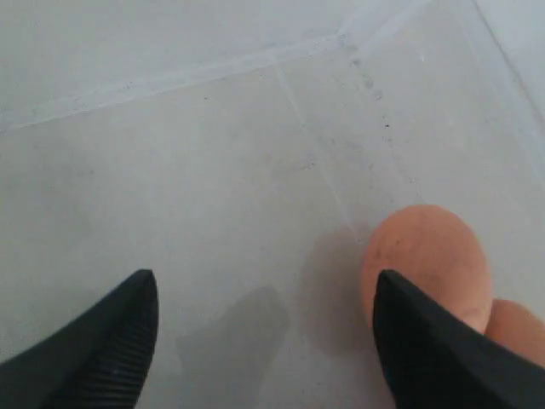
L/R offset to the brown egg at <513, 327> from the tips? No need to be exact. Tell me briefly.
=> About 0.08 m to the right, I think.
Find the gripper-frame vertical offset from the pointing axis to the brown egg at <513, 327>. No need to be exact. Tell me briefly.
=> Roughly 0.02 m down.
